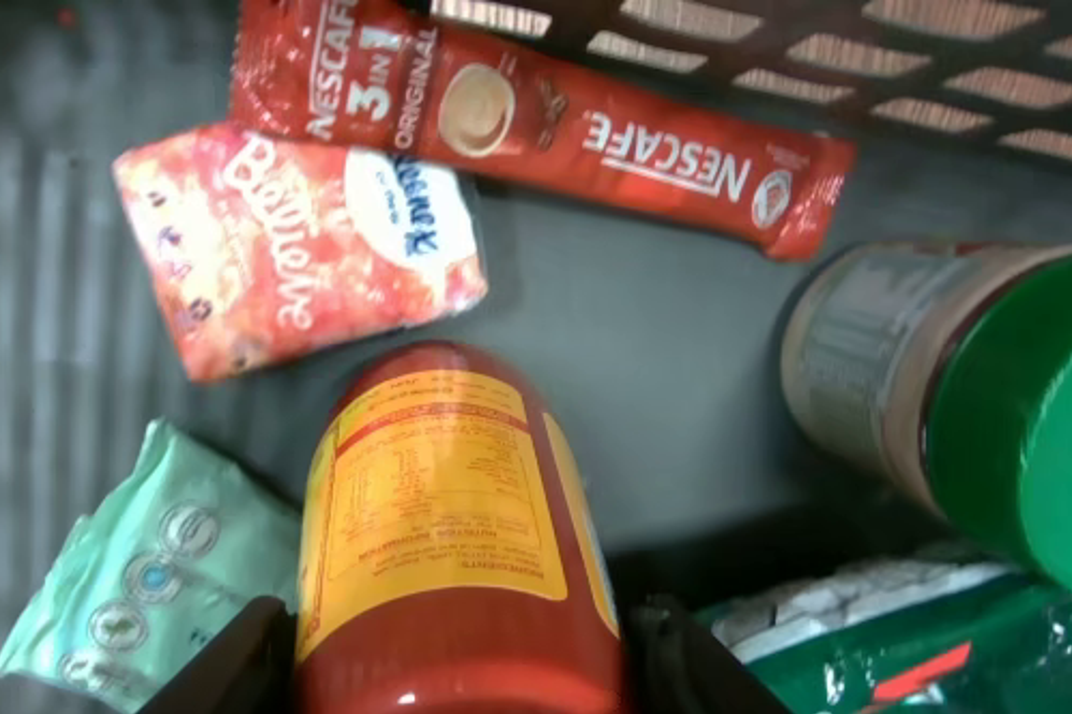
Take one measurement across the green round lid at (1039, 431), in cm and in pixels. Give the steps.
Actual size ≈ 5.6 cm
Opposite edges: (1039, 272), (1039, 566)
Apparent size = 566 − 272 = 294 px
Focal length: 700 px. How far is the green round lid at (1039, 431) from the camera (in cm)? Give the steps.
Depth = focal length × actual size ÷ apparent size = 700 × 5.6 ÷ 294 = 13.3 cm
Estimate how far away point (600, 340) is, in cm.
19.7
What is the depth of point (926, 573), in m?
0.15
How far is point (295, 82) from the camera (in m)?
0.14
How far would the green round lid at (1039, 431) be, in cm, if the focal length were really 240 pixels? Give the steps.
Depth = focal length × actual size ÷ apparent size = 240 × 5.6 ÷ 294 = 4.6 cm
